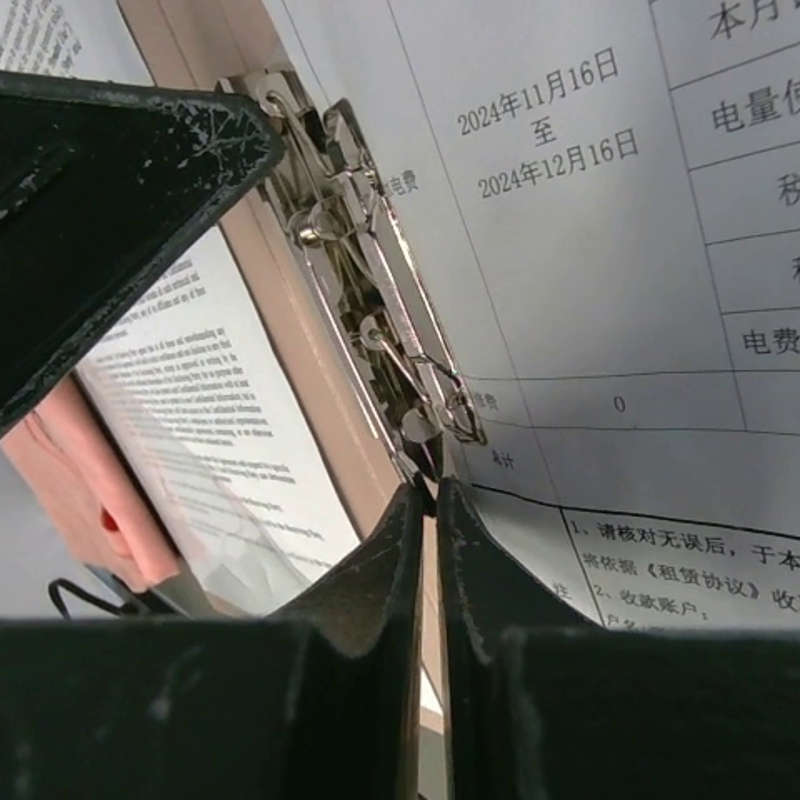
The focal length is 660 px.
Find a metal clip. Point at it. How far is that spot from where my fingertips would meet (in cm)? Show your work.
Where the fingertips would meet: pixel (435, 494), depth ≈ 14.9 cm
Metal clip: pixel (327, 199), depth ≈ 13.2 cm
Forward = object depth − fingertip depth = 13.2 − 14.9 = -1.7 cm
Right of the fingertips ≈ -2.1 cm
Down from the fingertips ≈ -6.2 cm
Total distance = √(forward² + right² + down²) = √((-1.7)² + (-2.1)² + (-6.2)²) = 6.8 cm
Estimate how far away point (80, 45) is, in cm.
17.0
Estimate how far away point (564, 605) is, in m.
0.082
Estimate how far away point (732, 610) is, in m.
0.112
